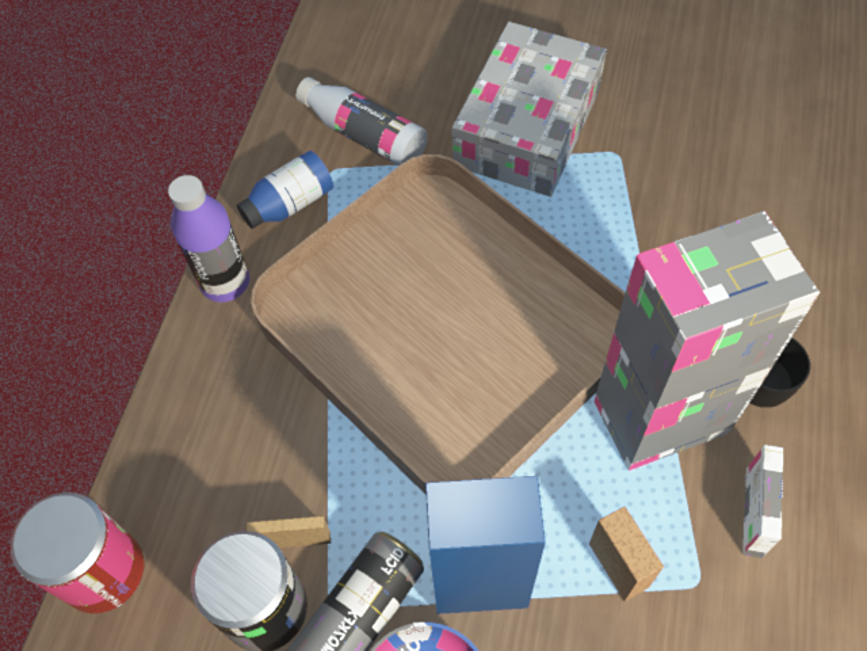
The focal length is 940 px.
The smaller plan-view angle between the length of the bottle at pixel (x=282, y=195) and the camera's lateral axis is 38°.
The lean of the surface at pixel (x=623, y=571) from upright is 1°.
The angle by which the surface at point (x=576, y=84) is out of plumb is 90°.
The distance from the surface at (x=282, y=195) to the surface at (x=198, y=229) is 0.135 m.
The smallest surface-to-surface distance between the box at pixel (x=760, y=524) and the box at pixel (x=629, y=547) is 0.089 m.
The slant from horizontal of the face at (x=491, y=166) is 90°.
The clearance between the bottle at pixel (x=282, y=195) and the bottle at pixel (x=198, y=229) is 0.032 m.
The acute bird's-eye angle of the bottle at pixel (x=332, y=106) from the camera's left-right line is 35°.
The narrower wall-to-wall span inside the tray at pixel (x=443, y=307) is 0.266 m.
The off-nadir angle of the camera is 29°.
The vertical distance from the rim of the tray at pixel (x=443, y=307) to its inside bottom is 0.031 m.
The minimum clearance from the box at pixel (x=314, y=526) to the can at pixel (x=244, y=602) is 0.015 m.
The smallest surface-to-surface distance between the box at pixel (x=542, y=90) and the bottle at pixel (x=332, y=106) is 0.034 m.
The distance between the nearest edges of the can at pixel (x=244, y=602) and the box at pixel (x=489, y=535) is 0.111 m.
